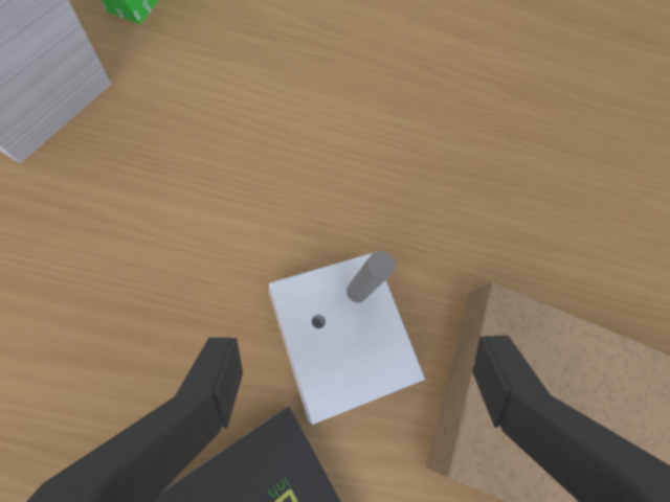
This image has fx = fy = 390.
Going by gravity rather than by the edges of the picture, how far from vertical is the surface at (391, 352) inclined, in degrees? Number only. 90
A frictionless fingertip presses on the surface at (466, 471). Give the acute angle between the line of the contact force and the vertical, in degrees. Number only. 0
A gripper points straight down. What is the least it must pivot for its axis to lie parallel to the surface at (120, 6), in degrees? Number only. 1
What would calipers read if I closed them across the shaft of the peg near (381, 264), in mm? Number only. 10
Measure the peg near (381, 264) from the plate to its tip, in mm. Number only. 42
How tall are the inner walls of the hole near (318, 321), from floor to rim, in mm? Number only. 12
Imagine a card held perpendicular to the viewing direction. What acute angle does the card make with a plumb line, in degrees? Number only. 68
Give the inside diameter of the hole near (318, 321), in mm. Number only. 7
